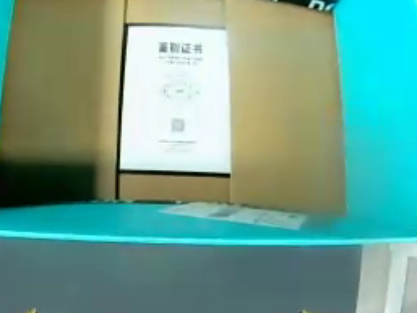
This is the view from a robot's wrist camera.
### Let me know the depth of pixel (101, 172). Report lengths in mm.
339 millimetres

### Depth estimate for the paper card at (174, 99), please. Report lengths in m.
0.358 metres

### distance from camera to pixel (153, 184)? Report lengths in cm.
34.5 centimetres

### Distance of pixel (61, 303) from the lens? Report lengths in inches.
12.5 inches

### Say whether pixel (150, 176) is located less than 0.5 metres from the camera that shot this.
Yep

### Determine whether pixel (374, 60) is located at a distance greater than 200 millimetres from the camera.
Yep

